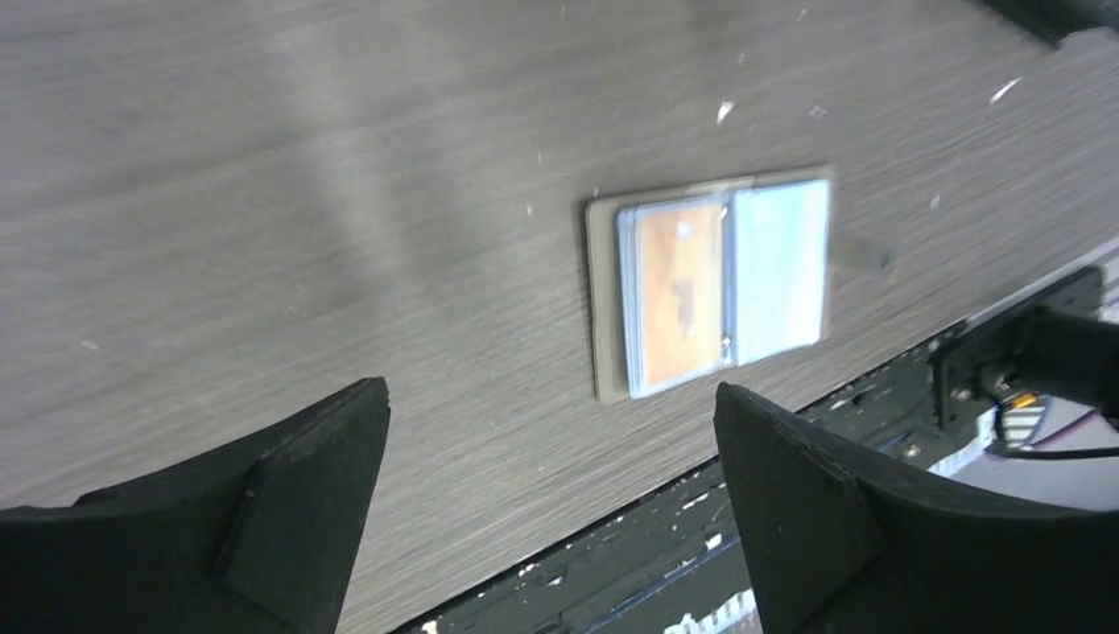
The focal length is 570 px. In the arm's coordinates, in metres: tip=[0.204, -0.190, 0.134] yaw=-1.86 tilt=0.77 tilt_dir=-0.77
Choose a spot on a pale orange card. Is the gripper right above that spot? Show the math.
Pale orange card: pixel (681, 231)
Going straight down, the gripper lands at: (443, 311)
Gap right in the image ≈ 0.115 m
Gap up in the image ≈ 0.033 m
Image right, in the arm's axes = (cos(yaw), sin(yaw)) = (cos(-1.86), sin(-1.86)) = (-0.285, -0.958)
Image up, in the arm's axes = (-sin(yaw), cos(yaw)) = (0.958, -0.285)
Move = gap right × image right + gap up × image up = 0.115 × (-0.285, -0.958) + 0.033 × (0.958, -0.285) = (-0.001, -0.120) m
New position = tip + move = (0.204, -0.190) + (-0.001, -0.120) = (0.203, -0.310) m
Length of the move = √((-0.001)² + (-0.120)²) = 0.120 m
Lined up (within 0.02 m)? 0.120 ≥ 0.02, so no
